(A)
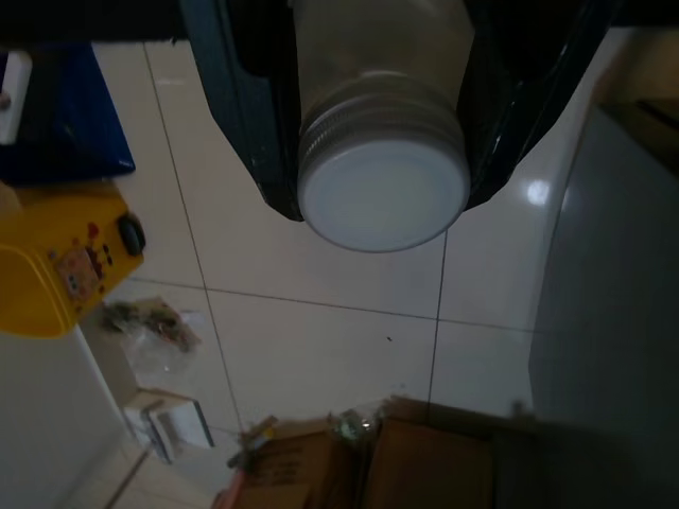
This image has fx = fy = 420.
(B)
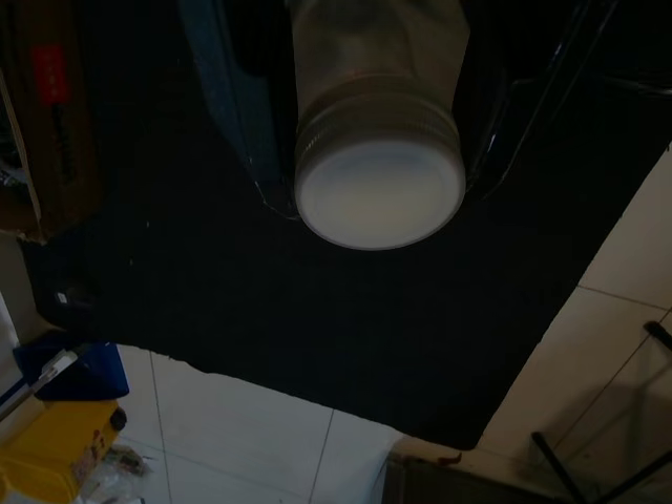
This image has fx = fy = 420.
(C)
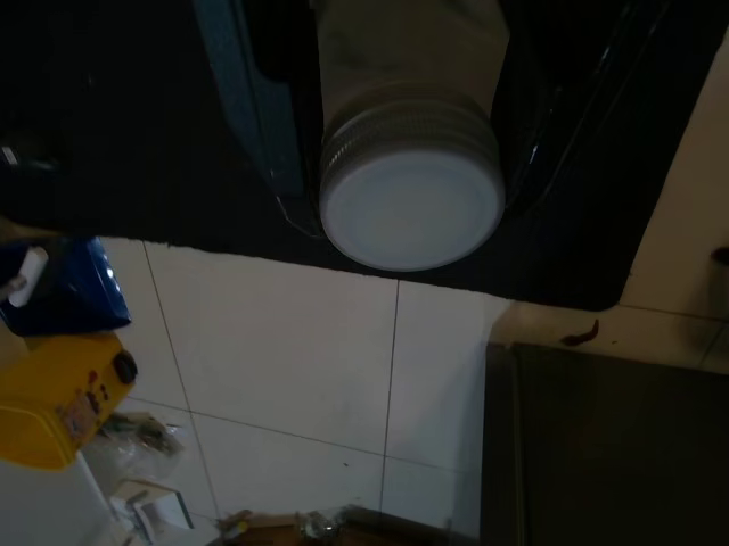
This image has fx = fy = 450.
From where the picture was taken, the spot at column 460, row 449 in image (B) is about 1181 mm away.
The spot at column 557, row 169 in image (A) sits 735 mm from the camera.
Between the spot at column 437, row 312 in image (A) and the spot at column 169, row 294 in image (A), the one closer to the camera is the spot at column 437, row 312 in image (A).
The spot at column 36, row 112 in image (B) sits 731 mm from the camera.
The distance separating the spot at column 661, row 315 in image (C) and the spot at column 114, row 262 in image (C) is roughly 1190 mm.
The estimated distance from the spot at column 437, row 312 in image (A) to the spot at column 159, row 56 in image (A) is 777 mm.
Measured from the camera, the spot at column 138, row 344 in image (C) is 1226 mm away.
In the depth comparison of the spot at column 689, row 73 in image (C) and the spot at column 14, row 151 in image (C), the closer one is the spot at column 689, row 73 in image (C).
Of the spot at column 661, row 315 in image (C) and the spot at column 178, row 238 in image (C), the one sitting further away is the spot at column 178, row 238 in image (C).
